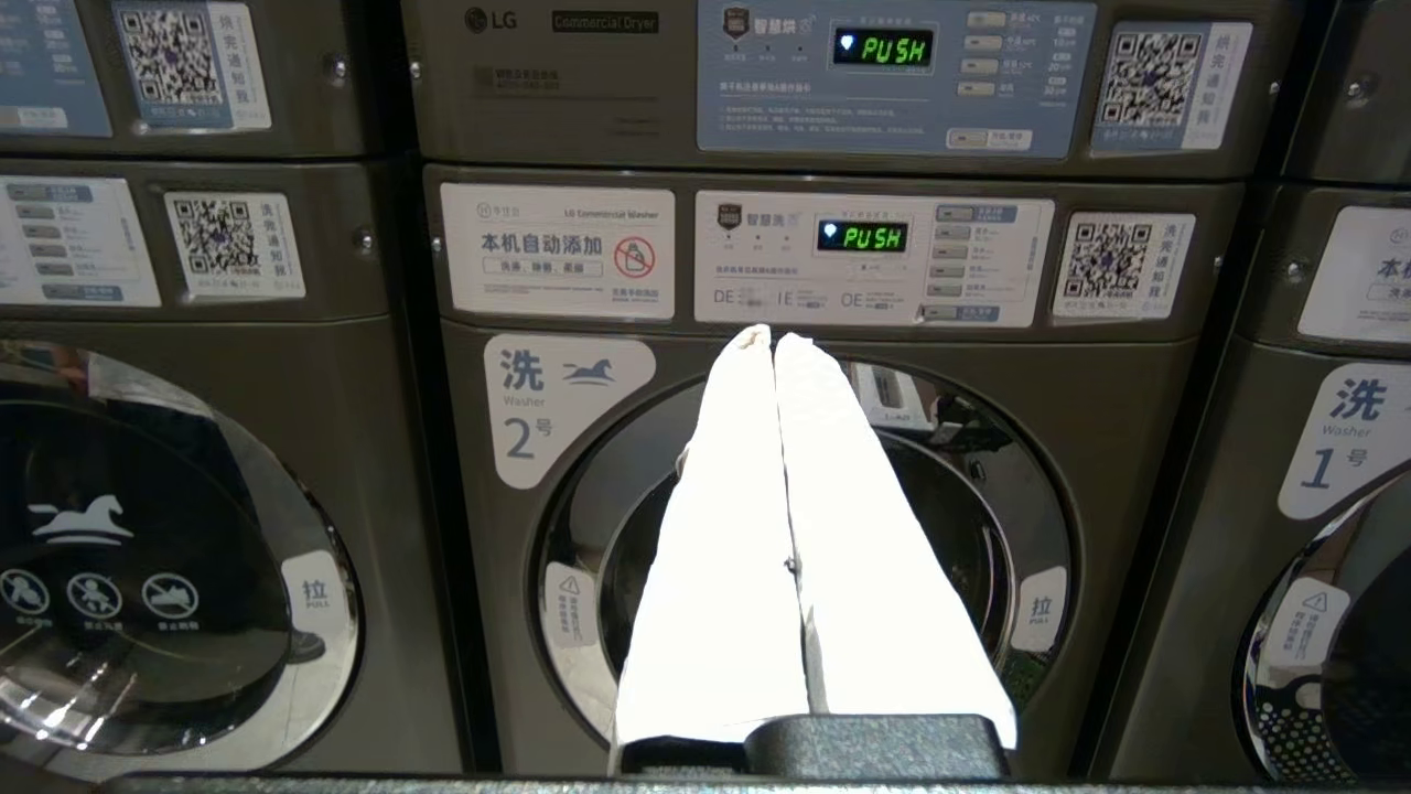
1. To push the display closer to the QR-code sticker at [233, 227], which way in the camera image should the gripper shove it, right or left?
Left
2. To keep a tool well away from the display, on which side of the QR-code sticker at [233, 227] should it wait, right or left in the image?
Left
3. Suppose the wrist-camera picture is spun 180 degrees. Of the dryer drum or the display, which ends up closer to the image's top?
The dryer drum
